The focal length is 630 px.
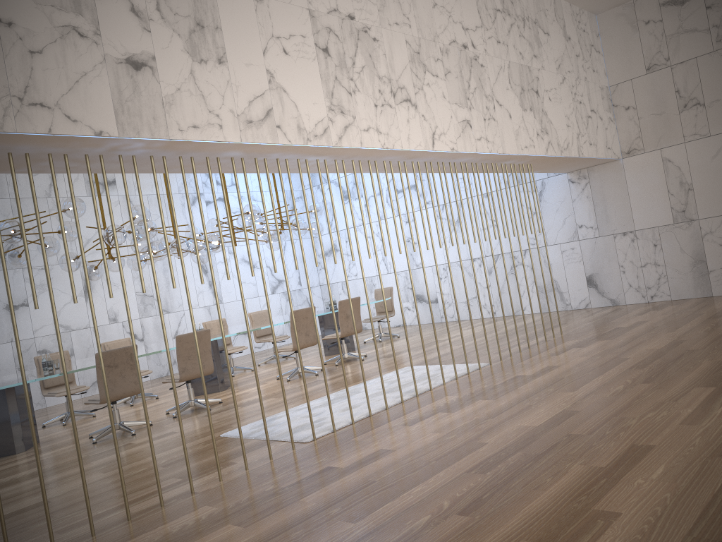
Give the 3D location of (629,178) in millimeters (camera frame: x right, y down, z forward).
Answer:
(4569, -1579, 10649)

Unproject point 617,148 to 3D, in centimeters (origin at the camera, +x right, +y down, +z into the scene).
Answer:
(434, -207, 1059)

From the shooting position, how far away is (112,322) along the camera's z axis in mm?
12097

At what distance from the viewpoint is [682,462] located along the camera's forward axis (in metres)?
3.43

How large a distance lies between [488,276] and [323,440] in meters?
8.08

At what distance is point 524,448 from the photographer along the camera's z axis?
4.15 m

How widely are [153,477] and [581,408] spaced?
3461 millimetres

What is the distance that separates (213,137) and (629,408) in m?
3.69

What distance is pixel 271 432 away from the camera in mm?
5886

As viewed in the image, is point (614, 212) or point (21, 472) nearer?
point (21, 472)

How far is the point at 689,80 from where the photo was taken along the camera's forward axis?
9859 millimetres

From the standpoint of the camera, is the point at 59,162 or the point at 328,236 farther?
the point at 328,236

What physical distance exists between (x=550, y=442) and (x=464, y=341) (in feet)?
18.8

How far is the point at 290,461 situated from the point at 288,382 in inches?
163

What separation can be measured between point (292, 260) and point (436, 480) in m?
12.1

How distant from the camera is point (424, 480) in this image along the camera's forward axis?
3.88 metres

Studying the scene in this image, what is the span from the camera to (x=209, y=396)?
8952 mm

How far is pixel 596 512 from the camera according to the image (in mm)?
3001

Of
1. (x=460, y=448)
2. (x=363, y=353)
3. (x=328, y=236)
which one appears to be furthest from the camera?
(x=328, y=236)

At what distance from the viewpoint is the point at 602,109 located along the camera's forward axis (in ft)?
34.0

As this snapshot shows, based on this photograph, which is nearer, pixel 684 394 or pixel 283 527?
pixel 283 527

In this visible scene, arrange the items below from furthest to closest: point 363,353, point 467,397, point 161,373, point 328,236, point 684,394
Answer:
point 328,236 → point 161,373 → point 363,353 → point 467,397 → point 684,394

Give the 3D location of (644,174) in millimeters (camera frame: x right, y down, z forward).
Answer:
(4755, -1612, 10476)
